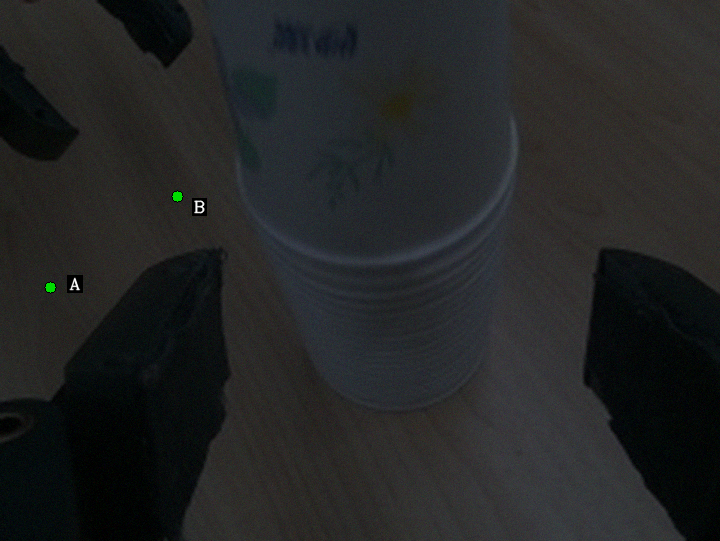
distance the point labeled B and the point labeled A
My estimate is 2.7 in.
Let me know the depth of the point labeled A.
Roughly 11.4 in from the viewpoint.
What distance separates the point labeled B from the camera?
Somewhere near 12.1 in.
